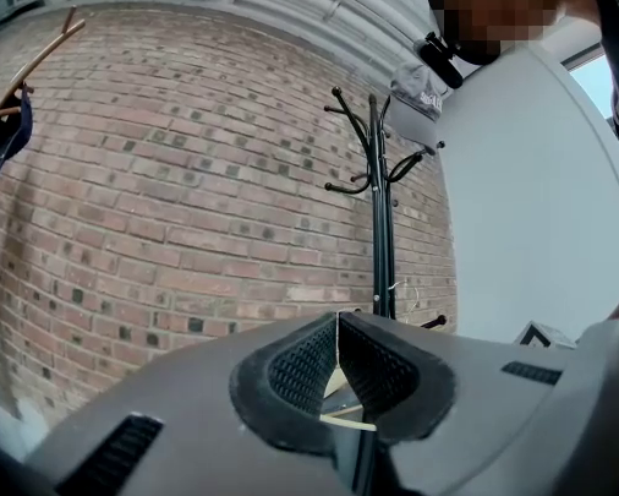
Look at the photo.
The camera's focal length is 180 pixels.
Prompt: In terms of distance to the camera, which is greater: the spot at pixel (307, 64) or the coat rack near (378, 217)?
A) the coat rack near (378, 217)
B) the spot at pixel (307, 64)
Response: B) the spot at pixel (307, 64)

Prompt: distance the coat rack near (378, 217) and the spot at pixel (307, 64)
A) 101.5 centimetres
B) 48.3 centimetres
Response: A) 101.5 centimetres

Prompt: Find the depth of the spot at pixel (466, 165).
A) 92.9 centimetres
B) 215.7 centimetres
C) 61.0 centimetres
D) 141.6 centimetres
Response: A) 92.9 centimetres

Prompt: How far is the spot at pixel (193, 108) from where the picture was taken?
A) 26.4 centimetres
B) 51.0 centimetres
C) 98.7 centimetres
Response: B) 51.0 centimetres

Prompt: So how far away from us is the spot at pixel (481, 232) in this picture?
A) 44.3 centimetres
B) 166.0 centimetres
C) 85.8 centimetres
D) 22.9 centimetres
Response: C) 85.8 centimetres

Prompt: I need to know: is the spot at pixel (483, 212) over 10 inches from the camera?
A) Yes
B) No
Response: A) Yes

